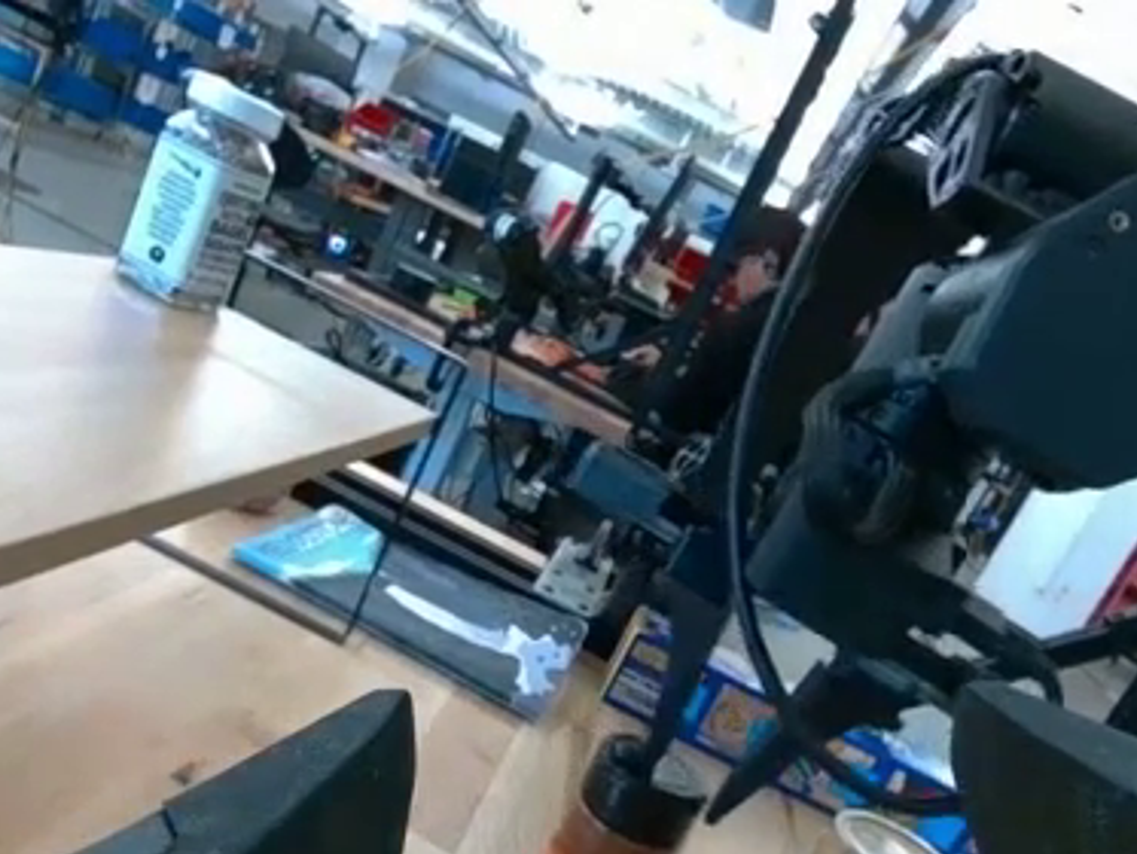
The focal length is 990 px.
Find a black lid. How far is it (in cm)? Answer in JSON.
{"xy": [641, 803], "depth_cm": 35.5}
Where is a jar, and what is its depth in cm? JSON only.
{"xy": [205, 181], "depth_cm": 47.3}
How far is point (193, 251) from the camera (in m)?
0.483
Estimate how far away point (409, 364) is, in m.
2.553
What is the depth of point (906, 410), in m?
0.271
